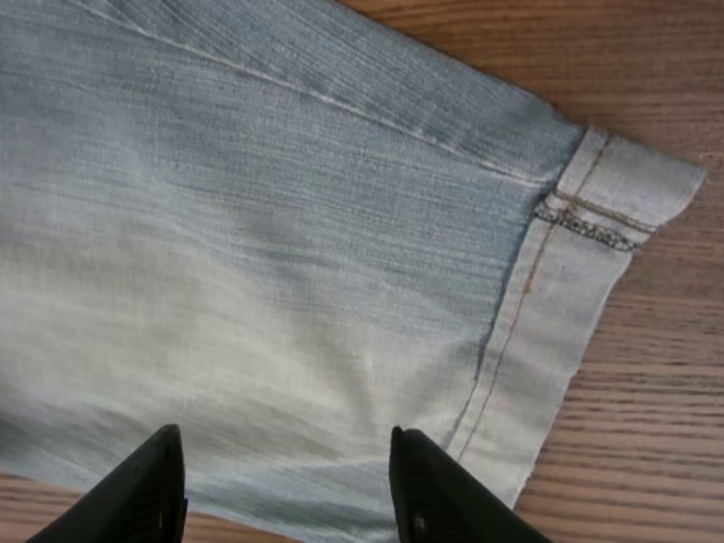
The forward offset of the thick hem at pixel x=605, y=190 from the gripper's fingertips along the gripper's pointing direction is 9.0 centimetres.
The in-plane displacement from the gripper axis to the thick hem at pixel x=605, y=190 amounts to 10.4 centimetres to the right and 2.7 centimetres up.
